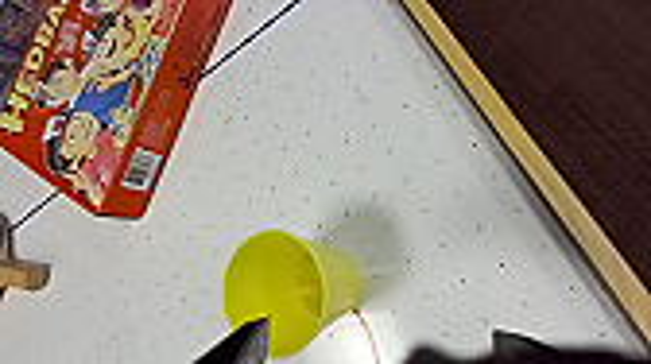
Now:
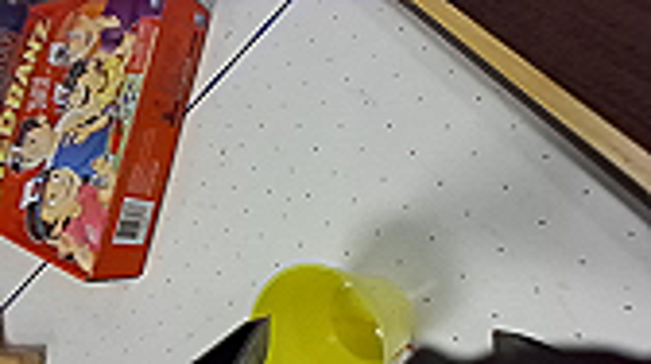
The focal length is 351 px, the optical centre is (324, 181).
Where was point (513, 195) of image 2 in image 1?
[463, 203]
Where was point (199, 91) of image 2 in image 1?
[215, 60]
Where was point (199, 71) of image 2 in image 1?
[218, 42]
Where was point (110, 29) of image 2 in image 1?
out of view
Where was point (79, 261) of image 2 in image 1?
[90, 197]
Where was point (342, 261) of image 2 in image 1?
[314, 233]
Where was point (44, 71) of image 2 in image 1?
[75, 16]
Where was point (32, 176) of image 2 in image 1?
[55, 113]
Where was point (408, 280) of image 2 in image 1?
[365, 258]
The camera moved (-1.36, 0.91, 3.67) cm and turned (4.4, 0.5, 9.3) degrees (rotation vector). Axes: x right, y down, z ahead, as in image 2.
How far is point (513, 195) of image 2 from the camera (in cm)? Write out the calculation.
Same point in image 1: (463, 203)
Lens distortion: small
With the camera's turn undone = (463, 203) rotated by (-4.4, -0.5, -9.3) degrees = (464, 207)
Disparity in x = 464 - 513 = -49 px
Pixels from centre = 464 - 324 = 140 px
Depth = (focal length * move right - pixels from centre * move ahead) / disparity = (351 * (-1.36) - 140 * 3.67) / (-49) = (-477.36 - 513.8) / (-49) = -991.16 / (-49) = 20.2 cm
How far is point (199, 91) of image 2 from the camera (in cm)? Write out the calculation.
Same point in image 1: (215, 60)
Lens distortion: small
With the camera's turn undone = (215, 60) rotated by (-4.4, -0.5, -9.3) degrees = (198, 108)
Disparity in y = 108 - 91 = 17 px
Pixels from centre = 108 - 181 = -73 px
Depth = (focal length * move down - pixels from centre * move ahead) / disparity = (351 * 0.91 - (-73) * 3.67) / 17 = (319.41 - (-267.91)) / 17 = 587.32 / 17 = 34.5 cm
